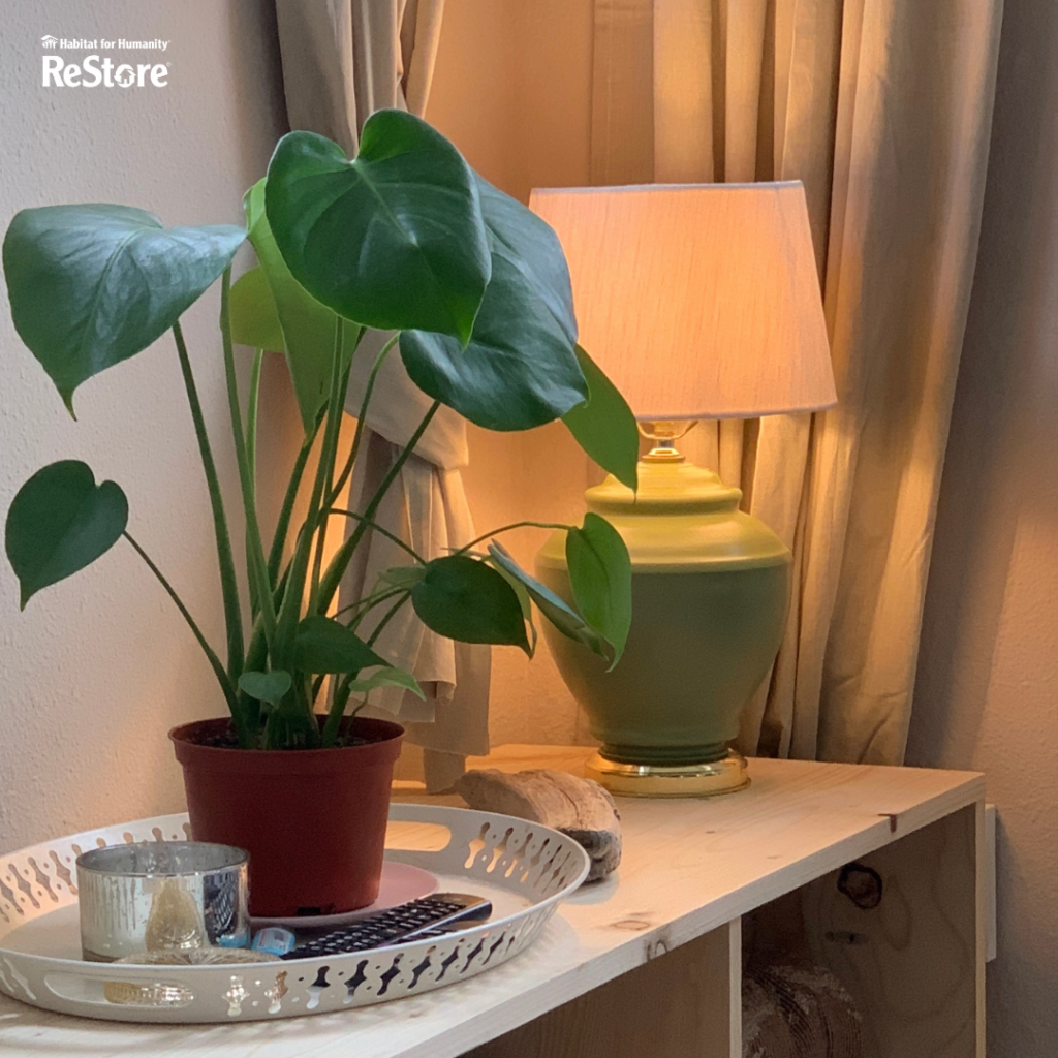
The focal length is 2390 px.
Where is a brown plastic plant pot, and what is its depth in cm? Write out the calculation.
Position in the image: (294, 814)
Edges: (178, 759), (381, 852)
Span in the image = √((381 - 178)² + (852 - 759)²) = 223 px
True span ≈ 14.0 cm
Distance from the camera = focal length × true span / span in the image = 2390 × 14.0 / 223 = 150.0 cm
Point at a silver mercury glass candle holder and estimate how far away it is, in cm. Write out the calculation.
Position in the image: (162, 898)
Edges: (82, 905), (247, 892)
Span in the image = √((247 - 82)² + (905 - 892)²) = 166 px
True span ≈ 9.7 cm
Distance from the camera = focal length × true span / span in the image = 2390 × 9.7 / 166 = 139.7 cm
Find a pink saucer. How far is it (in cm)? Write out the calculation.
Position in the image: (387, 898)
Edges: (254, 926), (434, 875)
Span in the image = √((434 - 254)² + (926 - 875)²) = 187 px
True span ≈ 12.4 cm
Distance from the camera = focal length × true span / span in the image = 2390 × 12.4 / 187 = 158.5 cm
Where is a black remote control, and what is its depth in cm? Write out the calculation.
Position in the image: (397, 925)
Edges: (282, 957), (490, 901)
Span in the image = √((490 - 282)² + (957 - 901)²) = 215 px
True span ≈ 13.1 cm
Distance from the camera = focal length × true span / span in the image = 2390 × 13.1 / 215 = 145.6 cm
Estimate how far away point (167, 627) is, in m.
1.87
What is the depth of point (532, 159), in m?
2.43
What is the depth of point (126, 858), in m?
1.46
